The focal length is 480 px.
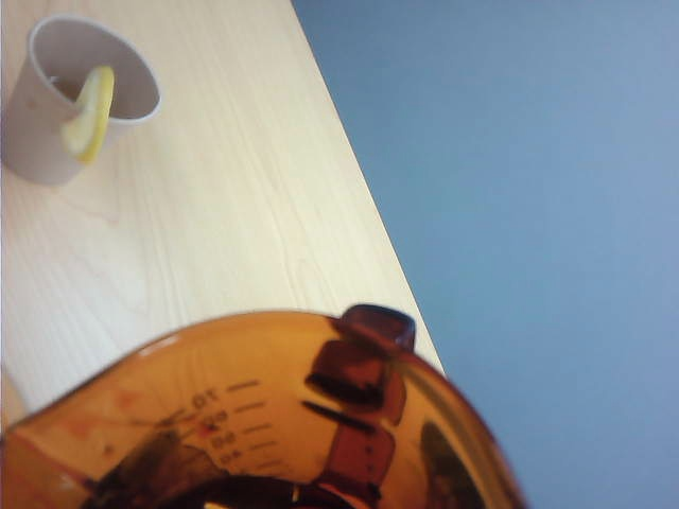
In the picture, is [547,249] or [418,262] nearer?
[547,249]

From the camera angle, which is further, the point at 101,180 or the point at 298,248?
the point at 298,248

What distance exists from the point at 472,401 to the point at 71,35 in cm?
55.1

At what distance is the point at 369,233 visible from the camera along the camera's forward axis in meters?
0.621

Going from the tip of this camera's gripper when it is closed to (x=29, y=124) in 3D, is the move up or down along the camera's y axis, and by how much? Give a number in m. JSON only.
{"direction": "up", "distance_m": 0.111}

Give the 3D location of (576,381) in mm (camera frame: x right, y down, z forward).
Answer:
(254, 141, 534)

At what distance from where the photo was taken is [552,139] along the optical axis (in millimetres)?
528

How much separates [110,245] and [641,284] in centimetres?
48.9

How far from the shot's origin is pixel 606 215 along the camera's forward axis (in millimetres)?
504

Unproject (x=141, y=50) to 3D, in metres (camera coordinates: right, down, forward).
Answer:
(-0.189, -0.187, 0.448)

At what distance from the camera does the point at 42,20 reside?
0.868 ft

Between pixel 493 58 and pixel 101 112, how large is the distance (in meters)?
0.458

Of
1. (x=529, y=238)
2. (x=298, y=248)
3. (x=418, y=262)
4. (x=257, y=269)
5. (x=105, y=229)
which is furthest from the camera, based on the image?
(x=418, y=262)

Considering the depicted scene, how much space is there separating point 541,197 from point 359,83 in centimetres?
29.5

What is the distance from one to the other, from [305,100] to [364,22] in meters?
0.137

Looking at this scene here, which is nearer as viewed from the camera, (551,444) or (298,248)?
(298,248)

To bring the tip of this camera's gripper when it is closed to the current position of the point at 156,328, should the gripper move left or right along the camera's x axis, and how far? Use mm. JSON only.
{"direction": "left", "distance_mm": 125}

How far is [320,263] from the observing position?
20.34 inches

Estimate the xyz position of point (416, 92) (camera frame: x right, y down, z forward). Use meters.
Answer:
(0.091, -0.205, 0.619)

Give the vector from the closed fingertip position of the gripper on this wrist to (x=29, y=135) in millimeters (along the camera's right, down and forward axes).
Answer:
(-176, -106, 187)

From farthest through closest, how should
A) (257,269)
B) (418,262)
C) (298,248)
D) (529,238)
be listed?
(418,262) > (529,238) > (298,248) > (257,269)

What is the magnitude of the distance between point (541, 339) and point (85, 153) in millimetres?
491

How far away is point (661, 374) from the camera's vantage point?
1.596 ft

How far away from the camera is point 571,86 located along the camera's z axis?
1.679 ft

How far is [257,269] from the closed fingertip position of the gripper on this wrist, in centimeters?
35.4

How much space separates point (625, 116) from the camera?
48.4 cm

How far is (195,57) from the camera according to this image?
0.504 metres
